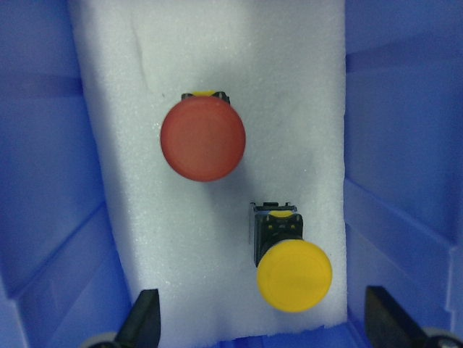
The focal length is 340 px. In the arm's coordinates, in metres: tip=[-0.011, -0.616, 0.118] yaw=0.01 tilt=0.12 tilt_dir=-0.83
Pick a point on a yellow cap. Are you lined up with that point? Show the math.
Yellow cap: pixel (294, 273)
Spot straight below the gripper: (256, 286)
Gap right in the image ≈ 0.019 m
Gap up in the image ≈ 0.008 m
Image right, in the arm's axes = (cos(yaw), sin(yaw)) = (cos(0.01), sin(0.01)) = (1.000, 0.010)
Image up, in the arm's axes = (-sin(yaw), cos(yaw)) = (-0.010, 1.000)
Move = gap right · image right + gap up · image up = 0.019 · (1.000, 0.010) + 0.008 · (-0.010, 1.000) = (0.019, 0.008) m
New position = tip + move = (-0.011, -0.616) + (0.019, 0.008) = (0.008, -0.608) m
Distance to move = √(0.019² + 0.008²) = 0.021 m
Lined up (within 0.02 m)? 0.021 ≥ 0.02, so no
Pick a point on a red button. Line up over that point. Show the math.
Red button: pixel (203, 135)
Spot straight below the gripper: (256, 286)
Gap right in the image ≈ -0.023 m
Gap up in the image ≈ 0.076 m
Image right, in the arm's axes = (cos(yaw), sin(yaw)) = (cos(0.01), sin(0.01)) = (1.000, 0.010)
Image up, in the arm's axes = (-sin(yaw), cos(yaw)) = (-0.010, 1.000)
Move = gap right · image right + gap up · image up = -0.023 · (1.000, 0.010) + 0.076 · (-0.010, 1.000) = (-0.024, 0.076) m
New position = tip + move = (-0.011, -0.616) + (-0.024, 0.076) = (-0.035, -0.540) m
Distance to move = √((-0.024)² + 0.076²) = 0.080 m
Lined up before moving (within 0.02 m)? 0.080 ≥ 0.02, so no
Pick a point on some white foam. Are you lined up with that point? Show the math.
White foam: pixel (272, 54)
Spot straight below the gripper: (256, 286)
Gap right in the image ≈ 0.021 m
Gap up in the image ≈ 0.121 m
Image right, in the arm's axes = (cos(yaw), sin(yaw)) = (cos(0.01), sin(0.01)) = (1.000, 0.010)
Image up, in the arm's axes = (-sin(yaw), cos(yaw)) = (-0.010, 1.000)
Move = gap right · image right + gap up · image up = 0.021 · (1.000, 0.010) + 0.121 · (-0.010, 1.000) = (0.020, 0.121) m
New position = tip + move = (-0.011, -0.616) + (0.020, 0.121) = (0.009, -0.495) m
Distance to move = √(0.020² + 0.121²) = 0.123 m
Lined up (within 0.02 m)? 0.123 ≥ 0.02, so no
